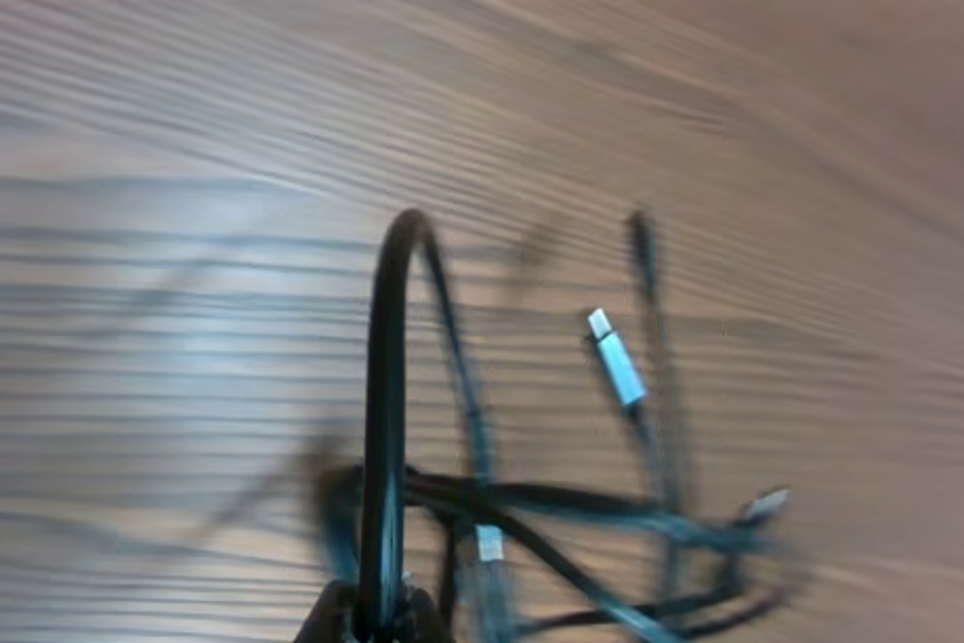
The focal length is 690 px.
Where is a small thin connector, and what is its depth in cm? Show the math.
Position in the image: (618, 364)
Edge pixels: (594, 311), (636, 403)
Apparent span = sqrt((636 - 594)**2 + (403 - 311)**2) = 101 px
Actual span ~ 4.9 cm
Distance from the camera = focal length * actual span / apparent span = 690 * 4.9 / 101 = 33.5 cm
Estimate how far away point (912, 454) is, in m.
0.415
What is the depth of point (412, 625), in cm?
7.9
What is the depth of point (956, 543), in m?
0.439
